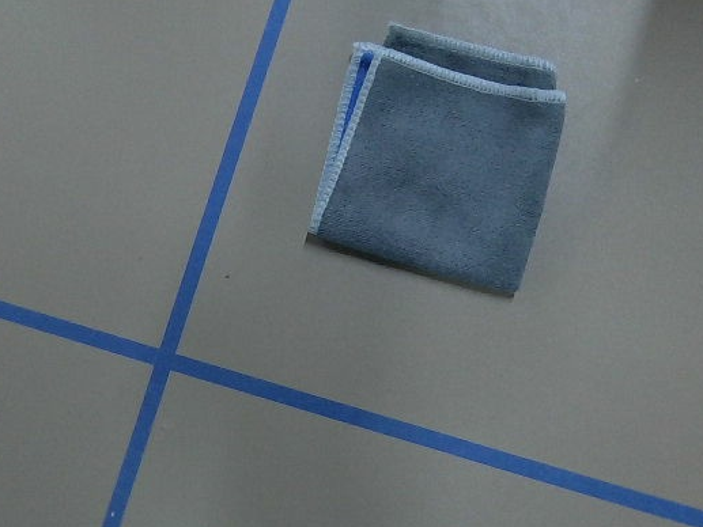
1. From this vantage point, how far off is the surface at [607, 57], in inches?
14.8 inches
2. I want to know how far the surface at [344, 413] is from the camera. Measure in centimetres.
35.8 centimetres
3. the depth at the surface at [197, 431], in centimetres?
36.1 centimetres
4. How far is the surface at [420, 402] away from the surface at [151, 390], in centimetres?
15.6 centimetres
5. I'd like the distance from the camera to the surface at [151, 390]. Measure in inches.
14.4 inches
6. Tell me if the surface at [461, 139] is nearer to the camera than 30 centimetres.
no
